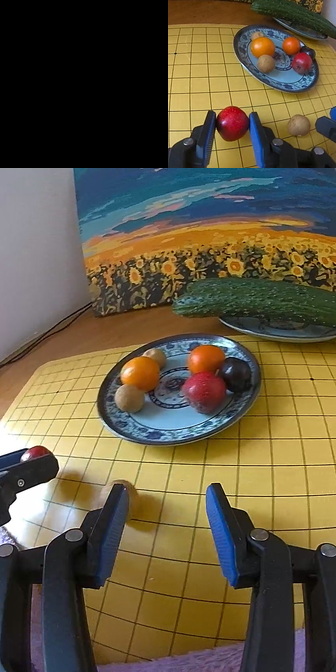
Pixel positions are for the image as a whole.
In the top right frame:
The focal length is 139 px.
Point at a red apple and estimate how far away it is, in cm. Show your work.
Position in the image: (232, 123)
Opposite edges: (218, 132), (246, 114)
Size in pixels = √((246 − 218)² + (132 − 114)²) = 33 px
True size ≈ 2.8 cm
Depth = focal length × true size / size in pixels = 139 × 2.8 / 33 = 11.8 cm
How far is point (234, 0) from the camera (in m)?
0.339
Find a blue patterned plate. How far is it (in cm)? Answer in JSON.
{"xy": [284, 83], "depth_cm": 18.3}
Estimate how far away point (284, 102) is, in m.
0.171
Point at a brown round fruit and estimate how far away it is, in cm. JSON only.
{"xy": [299, 124], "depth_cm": 13.2}
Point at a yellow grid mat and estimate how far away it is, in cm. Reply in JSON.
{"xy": [183, 70], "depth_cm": 17.6}
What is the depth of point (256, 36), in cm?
20.8
